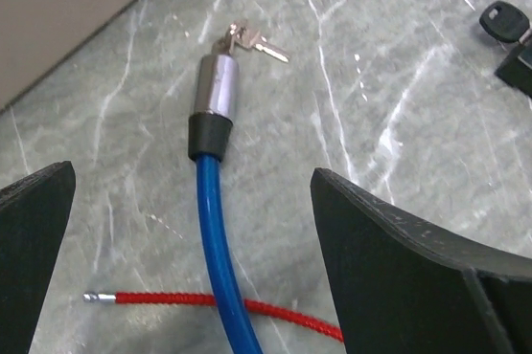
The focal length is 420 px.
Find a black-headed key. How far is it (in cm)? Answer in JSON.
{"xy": [497, 20], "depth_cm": 26.2}
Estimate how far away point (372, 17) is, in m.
0.283
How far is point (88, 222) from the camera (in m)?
0.216
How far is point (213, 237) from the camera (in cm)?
20.0
